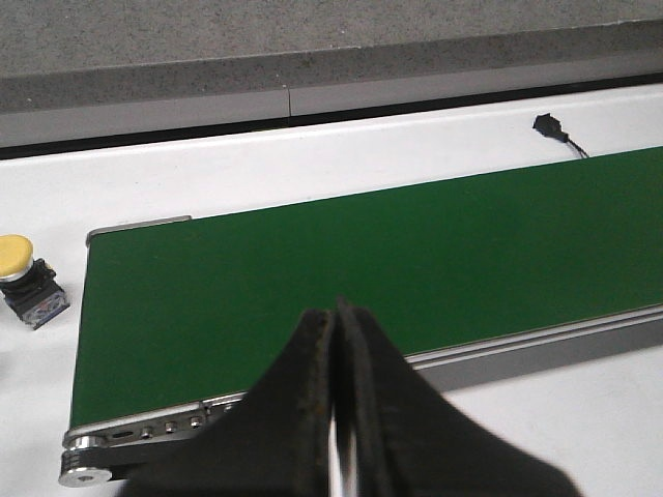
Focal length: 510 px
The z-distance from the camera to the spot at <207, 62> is 51 cm.
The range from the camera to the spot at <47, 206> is 50 cm.
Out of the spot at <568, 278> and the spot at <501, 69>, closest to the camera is the spot at <568, 278>.
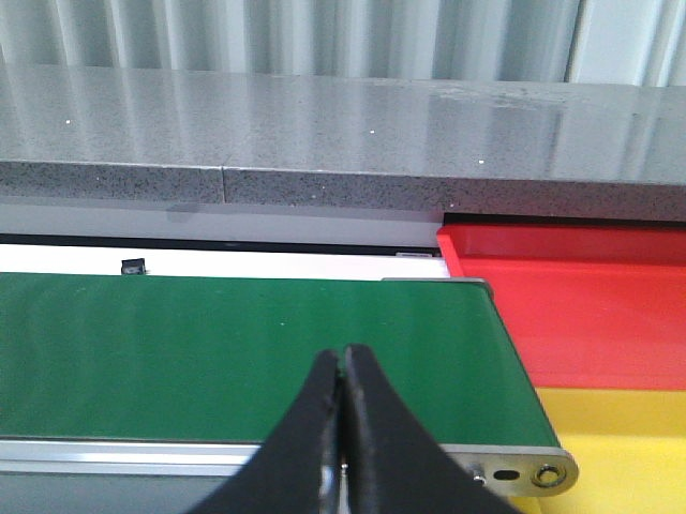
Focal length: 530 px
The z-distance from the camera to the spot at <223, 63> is 110 cm.
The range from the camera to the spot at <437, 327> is 33 cm.
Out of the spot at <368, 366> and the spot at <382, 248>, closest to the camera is the spot at <368, 366>.
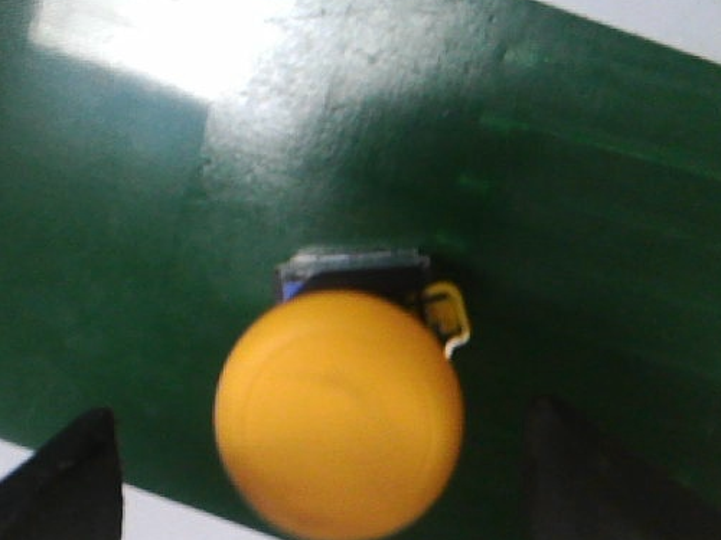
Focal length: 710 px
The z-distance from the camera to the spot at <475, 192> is 18 cm.
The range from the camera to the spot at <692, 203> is 17 cm.
